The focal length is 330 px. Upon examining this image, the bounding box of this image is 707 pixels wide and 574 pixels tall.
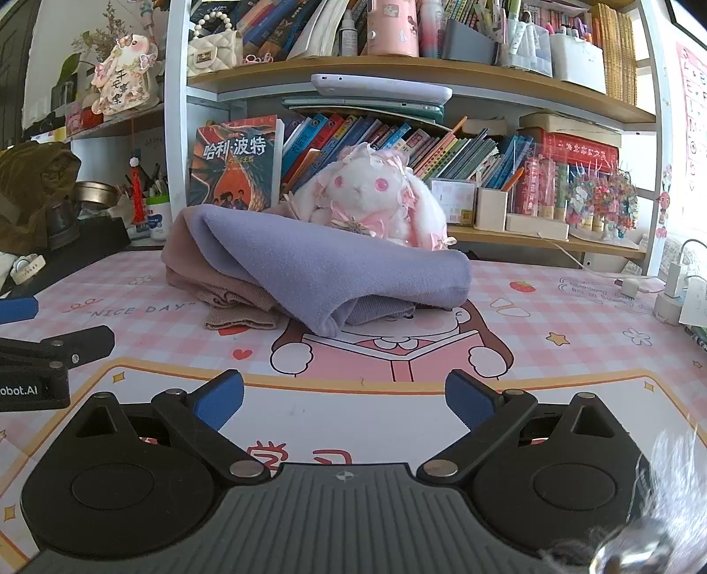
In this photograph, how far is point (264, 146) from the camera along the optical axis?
48.1cm

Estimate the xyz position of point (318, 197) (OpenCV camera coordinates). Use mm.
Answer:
(-34, -144, 478)

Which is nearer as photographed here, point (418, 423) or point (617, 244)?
point (418, 423)

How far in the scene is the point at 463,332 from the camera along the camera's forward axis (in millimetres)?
298

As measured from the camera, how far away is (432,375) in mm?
241

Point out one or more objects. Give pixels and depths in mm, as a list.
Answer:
- dusty-pink garment [194,264]: 340 mm
- white plush rabbit [371,194]: 435 mm
- lilac garment [335,264]: 267 mm

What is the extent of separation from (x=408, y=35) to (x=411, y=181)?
0.257m

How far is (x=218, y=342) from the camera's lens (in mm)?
285

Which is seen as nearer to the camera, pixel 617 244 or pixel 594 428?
pixel 594 428

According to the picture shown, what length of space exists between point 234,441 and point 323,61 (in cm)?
53.4

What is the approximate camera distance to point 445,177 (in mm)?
554

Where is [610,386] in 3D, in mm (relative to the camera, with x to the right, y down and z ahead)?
(226, 78, 201)

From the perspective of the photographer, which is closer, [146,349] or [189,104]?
[146,349]

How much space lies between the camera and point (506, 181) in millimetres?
533

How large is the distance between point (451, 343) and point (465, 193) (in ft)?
1.191

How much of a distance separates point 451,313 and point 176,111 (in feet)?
1.860

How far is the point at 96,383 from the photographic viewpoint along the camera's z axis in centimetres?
21.4

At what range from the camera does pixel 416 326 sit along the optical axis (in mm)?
313
